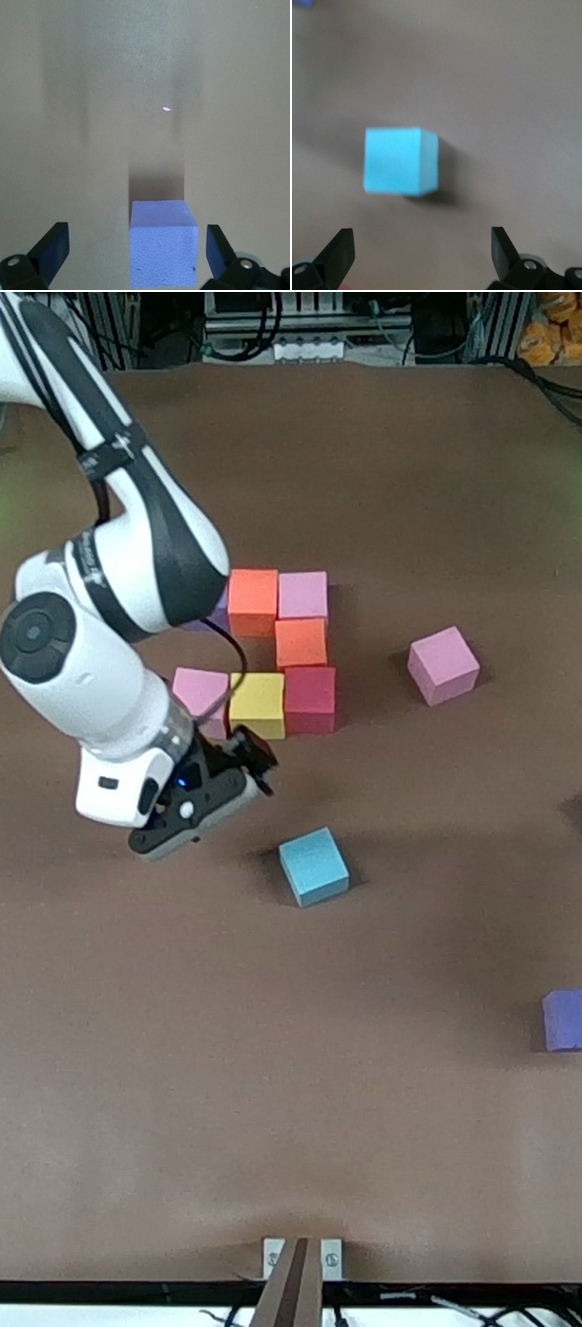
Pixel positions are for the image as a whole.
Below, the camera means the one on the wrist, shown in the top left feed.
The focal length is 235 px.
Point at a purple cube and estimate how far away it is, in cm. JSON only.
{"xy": [161, 242], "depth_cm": 20.3}
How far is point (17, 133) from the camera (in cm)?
24.4
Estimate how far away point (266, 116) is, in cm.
25.7
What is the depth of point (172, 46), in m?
0.24
